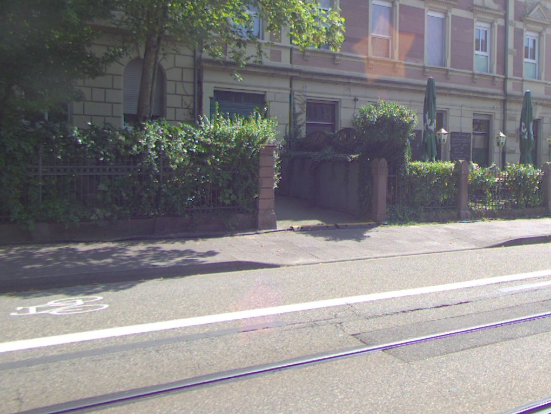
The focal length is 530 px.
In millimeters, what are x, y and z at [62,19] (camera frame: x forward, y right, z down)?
(9051, -3460, -2968)

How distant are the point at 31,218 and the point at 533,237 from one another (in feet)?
31.6

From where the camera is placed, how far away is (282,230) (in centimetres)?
1064

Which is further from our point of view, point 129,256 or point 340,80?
point 340,80

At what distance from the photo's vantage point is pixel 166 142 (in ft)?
34.3

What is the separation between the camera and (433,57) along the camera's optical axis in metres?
20.2

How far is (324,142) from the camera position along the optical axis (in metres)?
15.9

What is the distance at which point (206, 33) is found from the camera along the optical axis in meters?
8.62

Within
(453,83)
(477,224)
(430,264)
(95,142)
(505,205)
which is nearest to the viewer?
(430,264)

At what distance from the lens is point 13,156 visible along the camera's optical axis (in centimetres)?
933

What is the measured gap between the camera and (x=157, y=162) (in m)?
10.4

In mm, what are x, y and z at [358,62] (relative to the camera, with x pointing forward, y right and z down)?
(18615, 2980, -4974)

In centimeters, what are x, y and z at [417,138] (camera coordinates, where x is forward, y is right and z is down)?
(1984, 545, -251)

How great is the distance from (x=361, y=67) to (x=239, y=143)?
31.1 ft

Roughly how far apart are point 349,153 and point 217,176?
3922 millimetres

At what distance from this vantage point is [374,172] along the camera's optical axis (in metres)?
12.1

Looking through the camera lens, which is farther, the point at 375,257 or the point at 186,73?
the point at 186,73

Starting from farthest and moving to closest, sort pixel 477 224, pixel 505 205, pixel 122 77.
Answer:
pixel 122 77, pixel 505 205, pixel 477 224

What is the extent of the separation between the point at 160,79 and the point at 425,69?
1012 centimetres

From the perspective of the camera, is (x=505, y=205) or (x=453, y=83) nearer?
(x=505, y=205)

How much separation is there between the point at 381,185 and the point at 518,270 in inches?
209

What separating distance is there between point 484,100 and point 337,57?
7.36 metres

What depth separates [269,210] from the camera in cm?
1112
